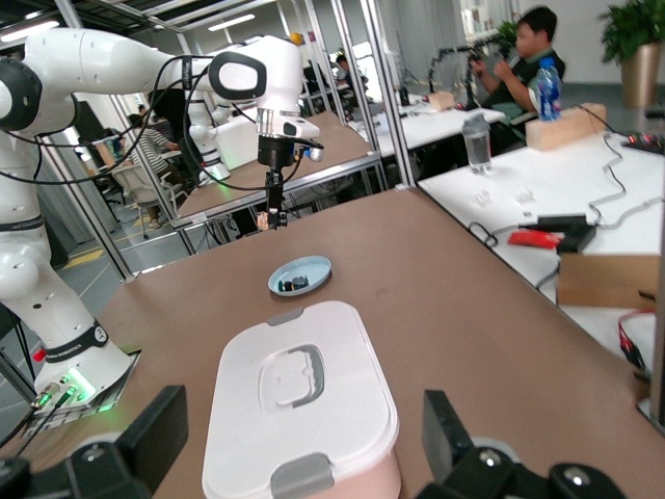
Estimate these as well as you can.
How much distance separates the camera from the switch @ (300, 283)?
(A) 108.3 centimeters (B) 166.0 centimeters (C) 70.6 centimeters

(A)

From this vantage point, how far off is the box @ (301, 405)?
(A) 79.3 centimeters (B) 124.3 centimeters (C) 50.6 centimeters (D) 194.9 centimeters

(C)

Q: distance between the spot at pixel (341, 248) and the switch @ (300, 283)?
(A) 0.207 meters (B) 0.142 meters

(A)

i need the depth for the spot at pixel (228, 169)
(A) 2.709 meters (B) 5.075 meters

(A)

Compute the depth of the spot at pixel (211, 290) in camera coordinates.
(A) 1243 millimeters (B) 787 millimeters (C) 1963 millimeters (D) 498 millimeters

(A)

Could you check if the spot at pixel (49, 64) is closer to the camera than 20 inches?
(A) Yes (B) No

(B)

